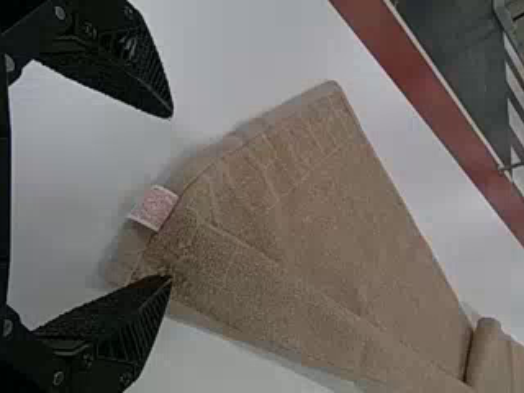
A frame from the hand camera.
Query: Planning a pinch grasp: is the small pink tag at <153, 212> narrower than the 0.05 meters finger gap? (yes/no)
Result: Yes
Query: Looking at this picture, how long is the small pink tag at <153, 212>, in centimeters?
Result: 2.9
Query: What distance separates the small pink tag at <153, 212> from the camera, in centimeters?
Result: 23.8
